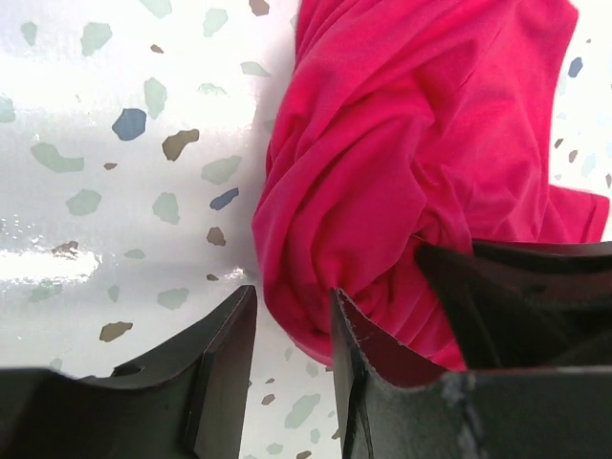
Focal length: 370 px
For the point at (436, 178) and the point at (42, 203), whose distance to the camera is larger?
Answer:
point at (436, 178)
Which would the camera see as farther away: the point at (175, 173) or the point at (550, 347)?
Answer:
point at (175, 173)
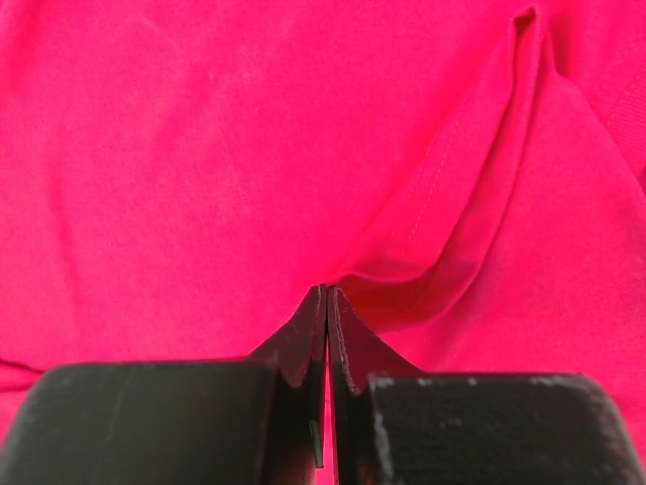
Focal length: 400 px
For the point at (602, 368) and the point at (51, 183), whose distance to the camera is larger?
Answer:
point at (51, 183)
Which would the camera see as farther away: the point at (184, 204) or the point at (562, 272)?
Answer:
point at (184, 204)
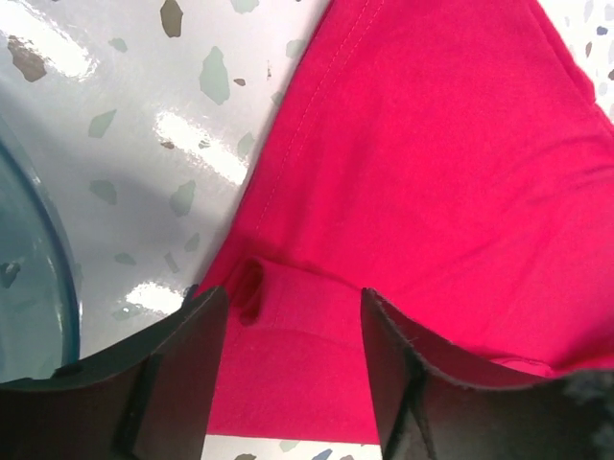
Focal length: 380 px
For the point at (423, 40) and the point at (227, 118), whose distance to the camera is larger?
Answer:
point at (423, 40)
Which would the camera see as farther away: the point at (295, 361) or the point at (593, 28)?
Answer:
point at (593, 28)
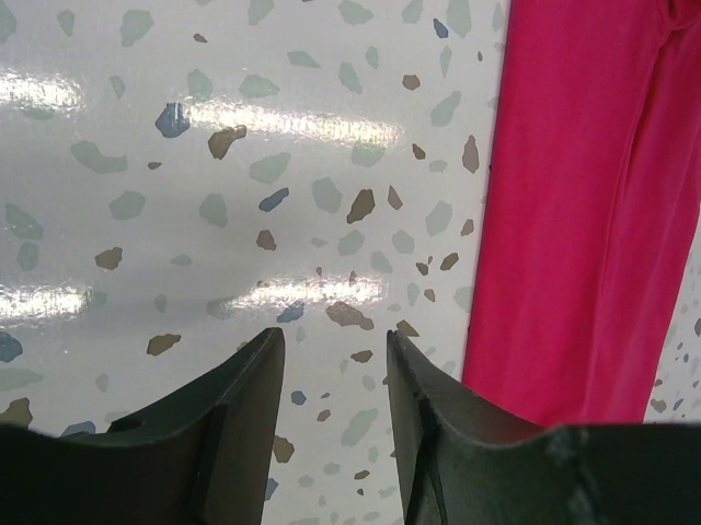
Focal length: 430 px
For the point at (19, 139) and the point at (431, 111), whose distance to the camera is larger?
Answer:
point at (431, 111)
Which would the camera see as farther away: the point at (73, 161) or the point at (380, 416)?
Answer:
point at (380, 416)
